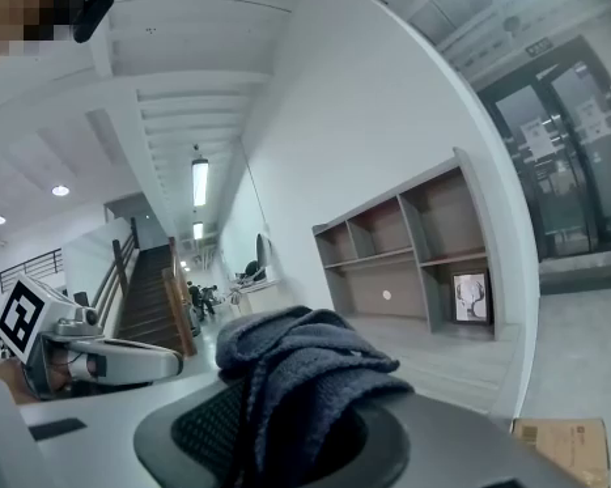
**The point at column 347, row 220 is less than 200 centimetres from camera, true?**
yes

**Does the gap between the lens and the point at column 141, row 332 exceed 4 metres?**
no

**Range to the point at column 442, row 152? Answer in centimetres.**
approx. 67.5 centimetres

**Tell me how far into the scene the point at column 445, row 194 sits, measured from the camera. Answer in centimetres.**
approx. 70.0 centimetres

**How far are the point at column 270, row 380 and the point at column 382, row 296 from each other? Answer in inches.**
approx. 42.6 inches

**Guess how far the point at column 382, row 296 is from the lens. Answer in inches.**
approx. 41.1 inches

